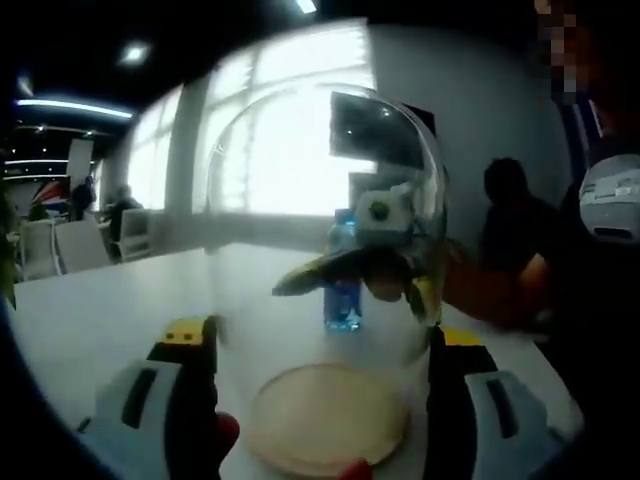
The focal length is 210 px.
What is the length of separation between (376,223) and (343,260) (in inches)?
2.25

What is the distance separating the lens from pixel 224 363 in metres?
0.249

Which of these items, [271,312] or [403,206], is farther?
[271,312]

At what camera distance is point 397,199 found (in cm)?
23.6

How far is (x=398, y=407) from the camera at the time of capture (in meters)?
0.165

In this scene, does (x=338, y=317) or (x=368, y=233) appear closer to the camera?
(x=368, y=233)

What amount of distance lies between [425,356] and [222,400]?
0.961 feet

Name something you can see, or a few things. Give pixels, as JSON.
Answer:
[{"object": "white table", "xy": [90, 320]}, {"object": "blue Mizone bottle", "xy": [344, 285]}, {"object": "clear glass cover", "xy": [325, 221]}]

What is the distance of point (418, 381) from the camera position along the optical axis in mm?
215

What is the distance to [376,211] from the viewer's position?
0.243 m

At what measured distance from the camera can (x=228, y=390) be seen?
195 millimetres

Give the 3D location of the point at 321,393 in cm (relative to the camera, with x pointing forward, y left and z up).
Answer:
(19.4, 0.5, -18.0)

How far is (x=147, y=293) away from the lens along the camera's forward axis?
0.403 m

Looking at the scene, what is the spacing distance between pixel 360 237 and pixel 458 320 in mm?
308

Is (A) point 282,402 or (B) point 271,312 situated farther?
(B) point 271,312

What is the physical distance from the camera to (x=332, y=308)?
1.135 feet

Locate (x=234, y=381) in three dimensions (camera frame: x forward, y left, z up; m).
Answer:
(0.216, 0.123, -0.195)

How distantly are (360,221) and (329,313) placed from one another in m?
0.186
